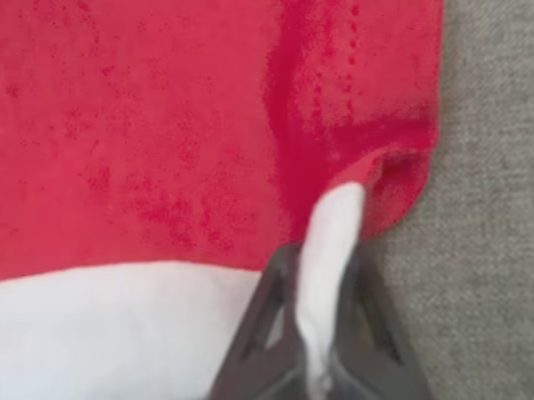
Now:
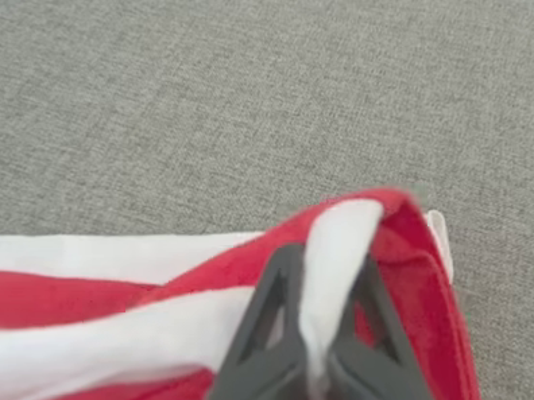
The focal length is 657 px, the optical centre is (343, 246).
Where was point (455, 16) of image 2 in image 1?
out of view
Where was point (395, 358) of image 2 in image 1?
on the gripper
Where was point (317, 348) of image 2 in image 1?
on the gripper
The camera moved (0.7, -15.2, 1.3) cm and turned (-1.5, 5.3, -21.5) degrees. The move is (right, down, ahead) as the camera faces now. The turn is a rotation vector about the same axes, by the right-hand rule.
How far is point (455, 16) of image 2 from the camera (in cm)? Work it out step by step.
Same point in image 1: out of view, so can't triangulate
Depth by eye ~ 22.5 cm
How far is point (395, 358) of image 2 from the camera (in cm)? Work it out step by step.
Same point in image 1: it moves with the camera, so can't triangulate
Depth by eye ~ 8.3 cm
